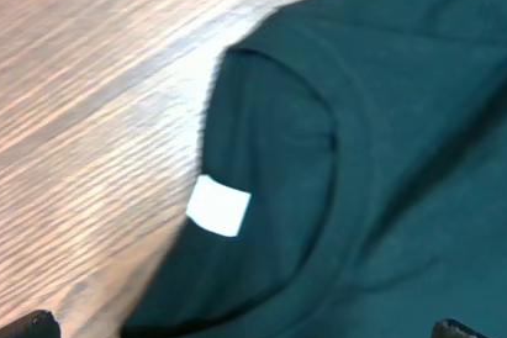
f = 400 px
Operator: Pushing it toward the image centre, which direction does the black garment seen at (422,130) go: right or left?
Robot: Left.
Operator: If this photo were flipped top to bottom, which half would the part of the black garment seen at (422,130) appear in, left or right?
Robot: Right.
